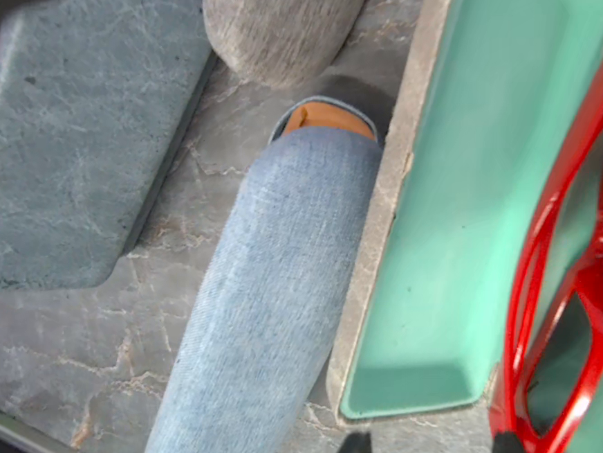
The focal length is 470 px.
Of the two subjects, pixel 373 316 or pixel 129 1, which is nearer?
pixel 373 316

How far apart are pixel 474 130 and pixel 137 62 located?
0.141 m

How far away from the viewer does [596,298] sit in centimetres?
12.3

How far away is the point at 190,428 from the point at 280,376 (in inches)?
1.30

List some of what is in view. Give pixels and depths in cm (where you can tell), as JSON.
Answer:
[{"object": "blue cloth case", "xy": [254, 312], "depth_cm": 16.6}, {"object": "glasses case", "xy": [449, 225]}, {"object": "raised lid", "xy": [477, 82], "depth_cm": 13.8}]

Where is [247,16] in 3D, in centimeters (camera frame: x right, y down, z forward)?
(-1.6, -6.6, 16.2)

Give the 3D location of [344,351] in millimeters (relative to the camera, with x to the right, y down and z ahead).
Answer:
(16, 39, 159)

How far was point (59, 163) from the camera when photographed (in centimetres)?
22.7

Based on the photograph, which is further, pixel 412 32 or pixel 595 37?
pixel 412 32

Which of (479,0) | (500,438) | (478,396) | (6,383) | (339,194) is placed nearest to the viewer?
(500,438)

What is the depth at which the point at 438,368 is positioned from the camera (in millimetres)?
179

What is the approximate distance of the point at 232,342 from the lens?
16.9 cm

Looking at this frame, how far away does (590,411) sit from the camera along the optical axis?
12.4cm

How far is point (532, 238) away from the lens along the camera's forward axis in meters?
0.133

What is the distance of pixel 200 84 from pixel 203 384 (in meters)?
0.133

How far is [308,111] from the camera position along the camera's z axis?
20.5 centimetres

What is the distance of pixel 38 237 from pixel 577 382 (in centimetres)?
23.1

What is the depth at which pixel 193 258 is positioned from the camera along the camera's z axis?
0.280 m
